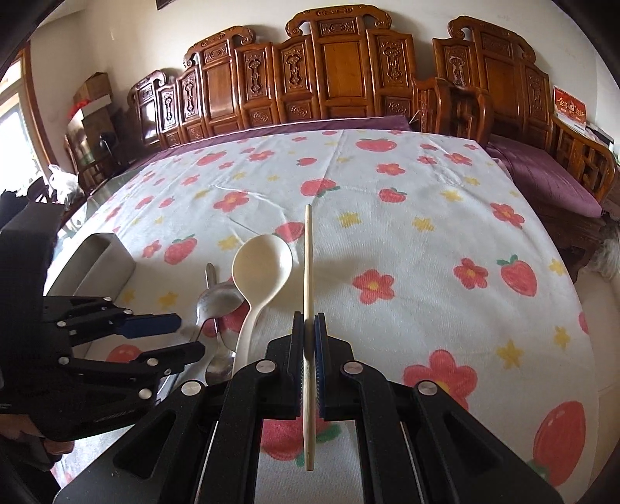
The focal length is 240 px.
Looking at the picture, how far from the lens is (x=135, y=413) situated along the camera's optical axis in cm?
7.7

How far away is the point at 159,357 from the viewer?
125mm

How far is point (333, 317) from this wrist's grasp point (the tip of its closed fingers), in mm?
51

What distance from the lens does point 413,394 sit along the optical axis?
0.06m

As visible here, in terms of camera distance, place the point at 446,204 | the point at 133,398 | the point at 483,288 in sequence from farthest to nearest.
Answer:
the point at 446,204, the point at 483,288, the point at 133,398

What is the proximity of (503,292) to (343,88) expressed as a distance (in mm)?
1135

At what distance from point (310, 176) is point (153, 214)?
11.25 inches

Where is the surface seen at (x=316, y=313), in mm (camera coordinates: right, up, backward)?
(6, -40, -182)

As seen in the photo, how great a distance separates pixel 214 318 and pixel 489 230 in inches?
11.65

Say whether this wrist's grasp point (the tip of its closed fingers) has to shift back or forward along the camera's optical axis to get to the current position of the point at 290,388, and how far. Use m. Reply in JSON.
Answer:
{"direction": "back", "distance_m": 0.057}

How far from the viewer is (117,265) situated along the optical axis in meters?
0.23

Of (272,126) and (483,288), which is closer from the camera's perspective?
(483,288)

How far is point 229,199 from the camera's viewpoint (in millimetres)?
332

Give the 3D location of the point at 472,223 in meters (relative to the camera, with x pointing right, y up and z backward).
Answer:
(0.187, 0.044, -0.224)

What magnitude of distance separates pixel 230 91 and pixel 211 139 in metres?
0.31

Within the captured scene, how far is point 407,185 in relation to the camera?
292mm

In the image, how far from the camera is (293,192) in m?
0.31

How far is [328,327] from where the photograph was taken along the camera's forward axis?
0.17 m

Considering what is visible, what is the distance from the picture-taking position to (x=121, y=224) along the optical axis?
374 millimetres

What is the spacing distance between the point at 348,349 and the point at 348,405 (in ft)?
0.10

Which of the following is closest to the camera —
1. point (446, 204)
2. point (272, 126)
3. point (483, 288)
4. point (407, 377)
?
point (407, 377)

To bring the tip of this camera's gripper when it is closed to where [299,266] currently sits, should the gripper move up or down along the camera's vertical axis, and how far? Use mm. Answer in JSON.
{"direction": "up", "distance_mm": 32}

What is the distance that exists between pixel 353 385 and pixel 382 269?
14.2 centimetres

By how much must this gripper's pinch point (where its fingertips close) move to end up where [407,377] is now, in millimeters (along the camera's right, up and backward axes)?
(65, -40, -6)

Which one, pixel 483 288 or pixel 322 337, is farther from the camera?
pixel 483 288

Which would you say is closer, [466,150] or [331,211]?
[331,211]

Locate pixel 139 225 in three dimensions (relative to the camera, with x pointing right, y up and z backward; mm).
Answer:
(-303, 65, -346)
